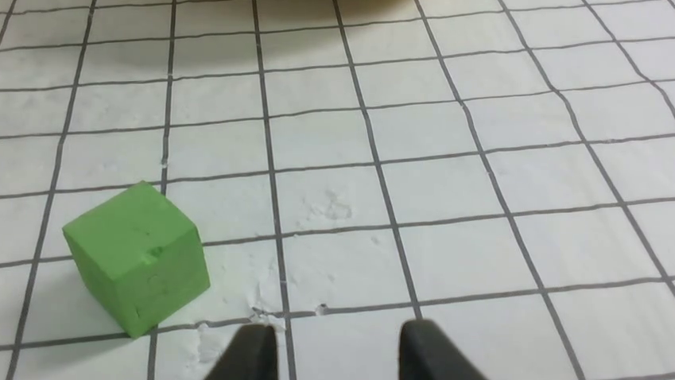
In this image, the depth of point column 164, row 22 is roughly 16.2 inches.
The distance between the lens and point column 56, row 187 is 12.2 inches.
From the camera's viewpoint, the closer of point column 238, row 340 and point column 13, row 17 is point column 238, row 340.
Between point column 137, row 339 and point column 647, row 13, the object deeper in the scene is point column 647, row 13.
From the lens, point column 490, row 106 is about 13.8 inches away.
